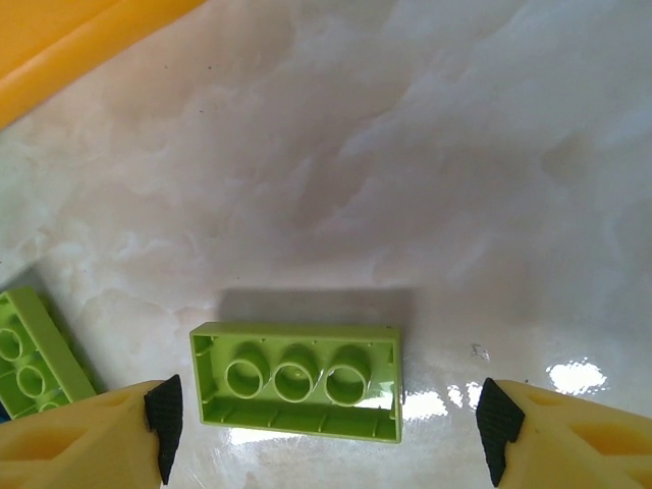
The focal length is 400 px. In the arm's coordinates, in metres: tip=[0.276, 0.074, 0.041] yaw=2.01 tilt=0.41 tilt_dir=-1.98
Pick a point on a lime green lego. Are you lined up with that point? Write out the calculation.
Lime green lego: pixel (327, 381)
Going straight down, the gripper lands at: (352, 356)
Gap right in the picture ≈ -0.007 m
Gap up in the picture ≈ -0.009 m
Picture right, in the arm's axes = (cos(yaw), sin(yaw)) = (cos(2.01), sin(2.01)) = (-0.425, 0.905)
Picture up, in the arm's axes = (-sin(yaw), cos(yaw)) = (-0.905, -0.425)
Move = gap right × picture right + gap up × picture up = -0.007 × (-0.425, 0.905) + (-0.009) × (-0.905, -0.425) = (0.011, -0.003) m
New position = tip + move = (0.276, 0.074) + (0.011, -0.003) = (0.287, 0.071) m
Distance to move = √(0.011² + (-0.003)²) = 0.011 m
Lined up (within 0.02 m)? 0.011 < 0.02, so yes
